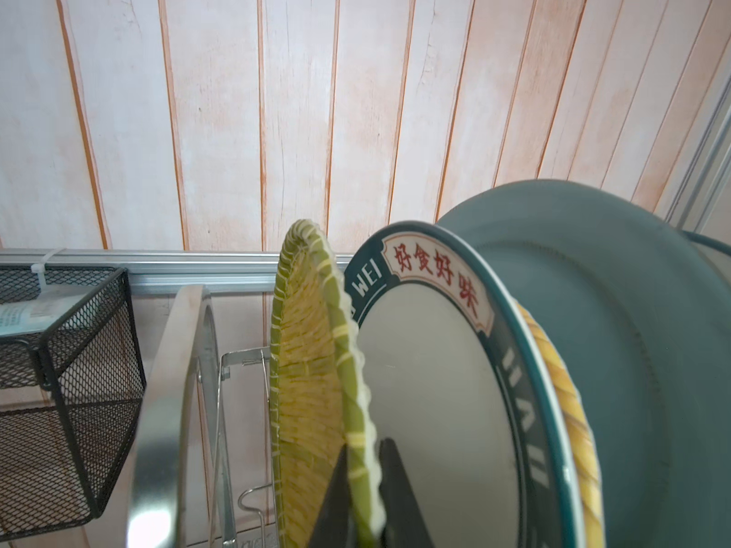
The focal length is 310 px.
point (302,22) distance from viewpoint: 0.280 metres
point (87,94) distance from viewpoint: 0.253 metres
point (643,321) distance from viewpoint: 0.111 metres
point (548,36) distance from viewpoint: 0.349 metres
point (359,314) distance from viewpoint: 0.193 metres
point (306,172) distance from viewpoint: 0.323 metres
